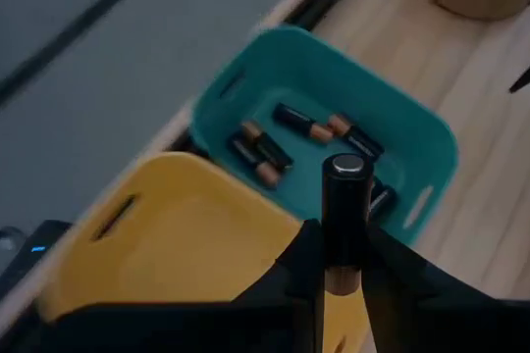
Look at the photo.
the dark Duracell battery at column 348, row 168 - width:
1.3 cm
